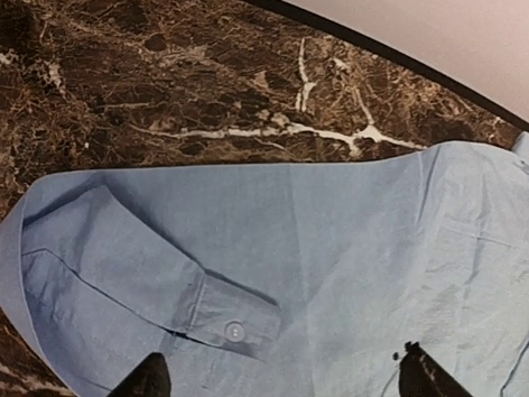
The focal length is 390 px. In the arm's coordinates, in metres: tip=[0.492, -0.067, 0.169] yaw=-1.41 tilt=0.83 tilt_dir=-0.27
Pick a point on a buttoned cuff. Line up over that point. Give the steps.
Buttoned cuff: at (229, 323)
Spot straight below the gripper: (190, 324)
Gap right in the image: about 0.026 m
Gap up in the image: about 0.001 m
Image right, in the arm's axes = (cos(yaw), sin(yaw)) = (cos(-1.41), sin(-1.41)) = (0.160, -0.987)
Image up, in the arm's axes = (-sin(yaw), cos(yaw)) = (0.987, 0.160)
Move = gap right * image right + gap up * image up = 0.026 * (0.160, -0.987) + 0.001 * (0.987, 0.160) = (0.005, -0.026) m
Goal = tip + move = (0.492, -0.067) + (0.005, -0.026) = (0.497, -0.093) m
Length of the move = sqrt(0.005^2 + (-0.026)^2) = 0.026 m
Lined up already (within 0.02 m)? 0.026 >= 0.02, so no
